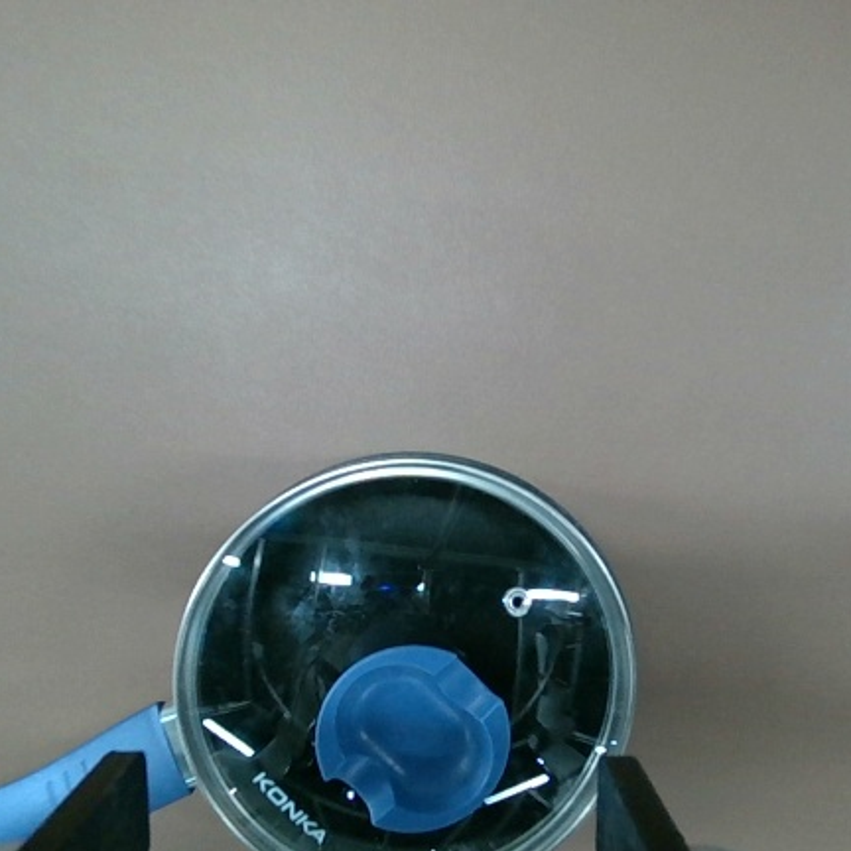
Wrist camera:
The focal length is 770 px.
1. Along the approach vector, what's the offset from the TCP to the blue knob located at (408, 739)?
Something like 0.077 metres.
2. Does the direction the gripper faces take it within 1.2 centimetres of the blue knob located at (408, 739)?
no
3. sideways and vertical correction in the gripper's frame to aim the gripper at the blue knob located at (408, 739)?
It's 0.005 metres right and 0.027 metres down in the gripper's frame.
